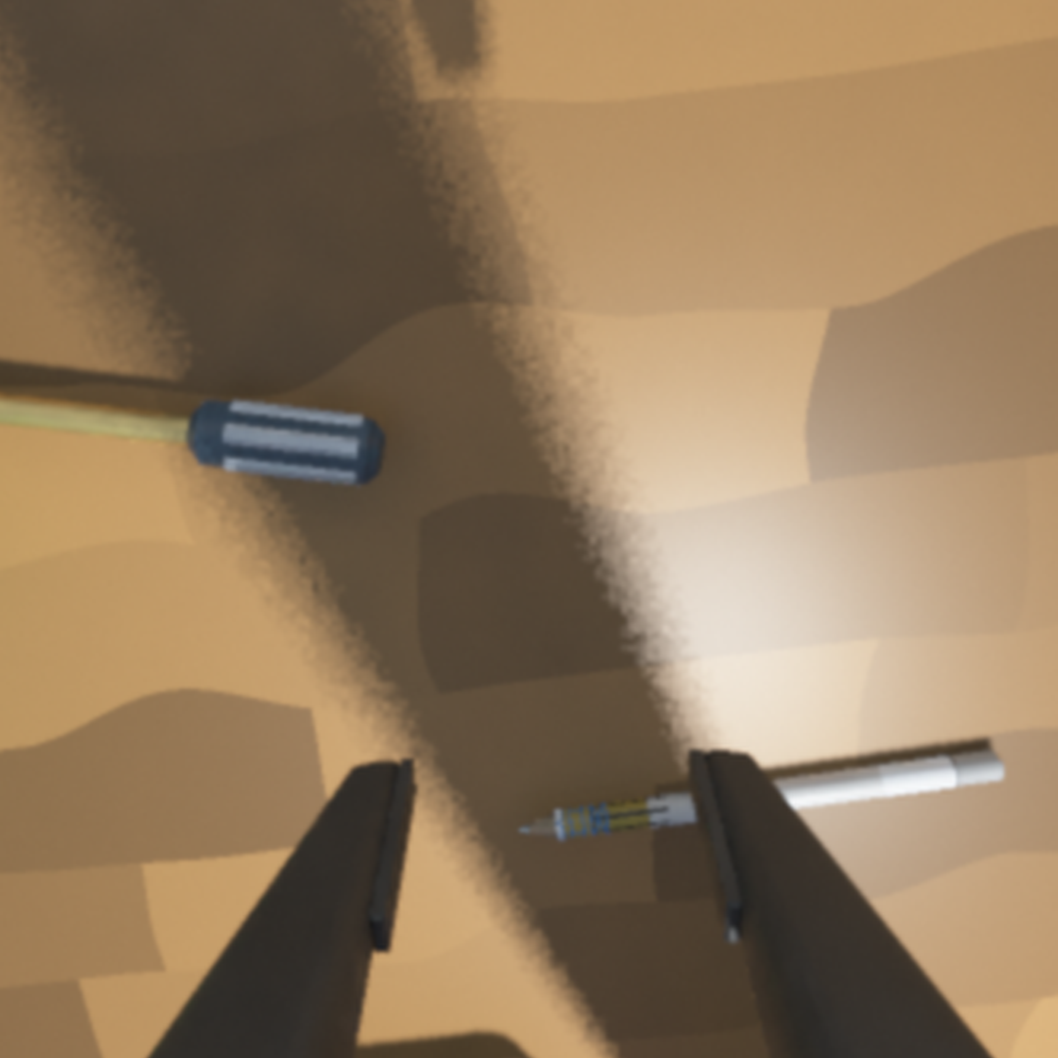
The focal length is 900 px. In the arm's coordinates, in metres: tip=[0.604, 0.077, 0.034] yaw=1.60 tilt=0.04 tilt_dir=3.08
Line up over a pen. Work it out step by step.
Pen: pixel (798, 788)
Where the gripper would land: (540, 454)
Error right in the image ≈ 0.076 m
Error up in the image ≈ -0.107 m
Image right, in the arm's axes = (cos(yaw), sin(yaw)) = (cos(1.60), sin(1.60)) = (-0.029, 1.000)
Image up, in the arm's axes = (-sin(yaw), cos(yaw)) = (-1.000, -0.029)
Move = error right · image right + error up · image up = 0.076 · (-0.029, 1.000) + (-0.107) · (-1.000, -0.029) = (0.105, 0.079) m
New position = tip + move = (0.604, 0.077) + (0.105, 0.079) = (0.709, 0.156) m
Length of the move = √(0.105² + 0.079²) = 0.131 m
Lined up before the move (within 0.02 m)? 0.131 ≥ 0.02, so no
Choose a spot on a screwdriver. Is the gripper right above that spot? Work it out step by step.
Screwdriver: pixel (205, 431)
Where the gripper would land: (540, 454)
Error right in the image ≈ -0.082 m
Error up in the image ≈ 0.014 m
Image right, in the arm's axes = (cos(yaw), sin(yaw)) = (cos(1.60), sin(1.60)) = (-0.029, 1.000)
Image up, in the arm's axes = (-sin(yaw), cos(yaw)) = (-1.000, -0.029)
Move = error right · image right + error up · image up = -0.082 · (-0.029, 1.000) + 0.014 · (-1.000, -0.029) = (-0.012, -0.082) m
New position = tip + move = (0.604, 0.077) + (-0.012, -0.082) = (0.592, -0.005) m
Length of the move = √((-0.012)² + (-0.082)²) = 0.083 m
Lined up (within 0.02 m)? 0.083 ≥ 0.02, so no
